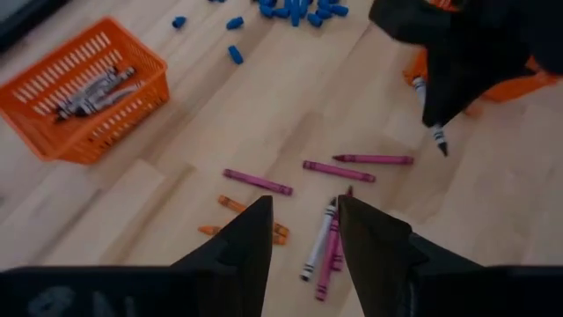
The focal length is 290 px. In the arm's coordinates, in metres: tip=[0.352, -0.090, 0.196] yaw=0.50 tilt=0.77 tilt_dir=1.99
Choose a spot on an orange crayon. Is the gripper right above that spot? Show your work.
Orange crayon: at (233, 205)
Spot straight below the gripper: (279, 259)
Error right in the picture: about -0.050 m
Error up in the picture: about 0.055 m
Picture right, in the arm's axes = (cos(yaw), sin(yaw)) = (cos(0.50), sin(0.50)) = (0.878, 0.479)
Picture up, in the arm's axes = (-sin(yaw), cos(yaw)) = (-0.479, 0.878)
Move = error right * picture right + error up * picture up = -0.050 * (0.878, 0.479) + 0.055 * (-0.479, 0.878) = (-0.070, 0.024) m
Goal = tip + move = (0.352, -0.090) + (-0.070, 0.024) = (0.282, -0.066) m
Distance to move = sqrt((-0.070)^2 + 0.024^2) = 0.074 m
Lined up (within 0.02 m)? 0.074 >= 0.02, so no
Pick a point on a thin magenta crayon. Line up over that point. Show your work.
Thin magenta crayon: at (321, 293)
Spot straight below the gripper: (279, 259)
Error right in the picture: about 0.040 m
Error up in the picture: about -0.032 m
Picture right, in the arm's axes = (cos(yaw), sin(yaw)) = (cos(0.50), sin(0.50)) = (0.878, 0.479)
Picture up, in the arm's axes = (-sin(yaw), cos(yaw)) = (-0.479, 0.878)
Move = error right * picture right + error up * picture up = 0.040 * (0.878, 0.479) + (-0.032) * (-0.479, 0.878) = (0.050, -0.009) m
Goal = tip + move = (0.352, -0.090) + (0.050, -0.009) = (0.402, -0.099) m
Distance to move = sqrt(0.050^2 + (-0.009)^2) = 0.051 m
Lined up already (within 0.02 m)? 0.051 >= 0.02, so no
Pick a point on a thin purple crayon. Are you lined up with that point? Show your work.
Thin purple crayon: at (348, 158)
Spot straight below the gripper: (279, 259)
Error right in the picture: about 0.078 m
Error up in the picture: about 0.110 m
Picture right, in the arm's axes = (cos(yaw), sin(yaw)) = (cos(0.50), sin(0.50)) = (0.878, 0.479)
Picture up, in the arm's axes = (-sin(yaw), cos(yaw)) = (-0.479, 0.878)
Move = error right * picture right + error up * picture up = 0.078 * (0.878, 0.479) + 0.110 * (-0.479, 0.878) = (0.016, 0.134) m
Goal = tip + move = (0.352, -0.090) + (0.016, 0.134) = (0.368, 0.044) m
Distance to move = sqrt(0.016^2 + 0.134^2) = 0.135 m
Lined up (within 0.02 m)? 0.135 >= 0.02, so no
